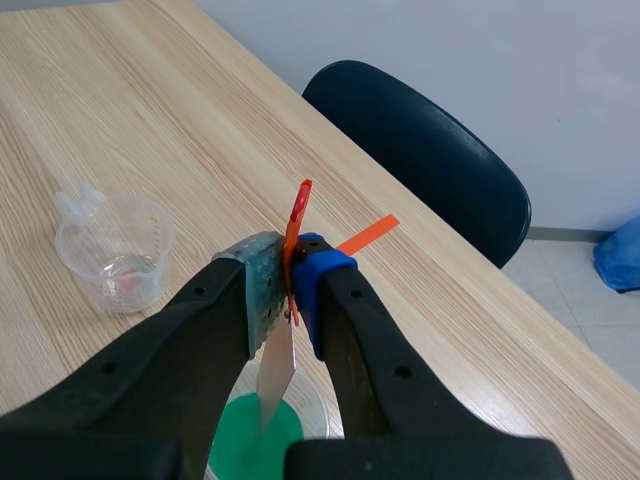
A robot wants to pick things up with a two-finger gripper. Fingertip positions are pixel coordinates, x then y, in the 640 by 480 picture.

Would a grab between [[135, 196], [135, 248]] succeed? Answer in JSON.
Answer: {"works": true}

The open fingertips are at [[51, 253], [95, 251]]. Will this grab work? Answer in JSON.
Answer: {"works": true}

